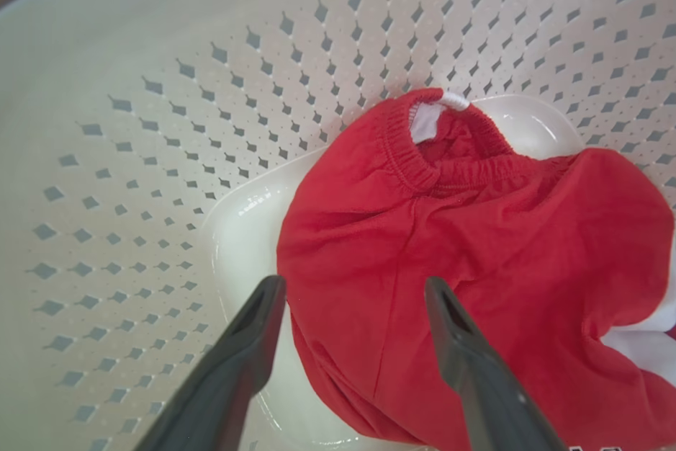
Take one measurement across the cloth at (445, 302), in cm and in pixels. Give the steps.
Physical size ≈ 20.8 cm
Edges: (299, 356), (672, 219)
Size in the image = √((672 − 299)² + (356 − 219)²) = 397 px
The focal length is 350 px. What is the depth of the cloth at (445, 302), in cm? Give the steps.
Depth = focal length × physical size / size in the image = 350 × 20.8 / 397 = 18.3 cm
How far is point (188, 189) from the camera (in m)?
0.177
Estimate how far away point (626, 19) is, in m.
0.148
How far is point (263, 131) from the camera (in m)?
0.177
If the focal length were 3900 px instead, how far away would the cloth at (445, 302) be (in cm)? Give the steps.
Depth = focal length × physical size / size in the image = 3900 × 20.8 / 397 = 204.3 cm
